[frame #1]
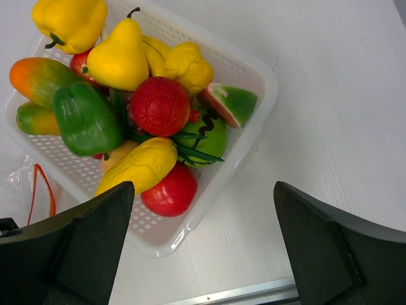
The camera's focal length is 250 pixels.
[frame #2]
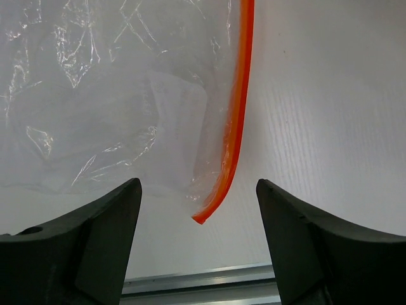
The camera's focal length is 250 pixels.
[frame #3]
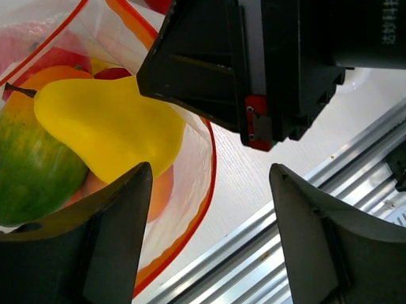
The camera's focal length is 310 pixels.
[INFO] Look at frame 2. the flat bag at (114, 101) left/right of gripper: Left
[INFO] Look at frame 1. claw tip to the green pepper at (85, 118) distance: 20.4 cm
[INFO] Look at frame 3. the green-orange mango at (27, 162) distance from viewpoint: 19.5 cm
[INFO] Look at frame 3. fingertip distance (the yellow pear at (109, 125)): 7.5 cm
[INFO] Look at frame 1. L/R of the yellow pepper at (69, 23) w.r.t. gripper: Left
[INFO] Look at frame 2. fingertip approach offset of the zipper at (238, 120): 10.4 cm
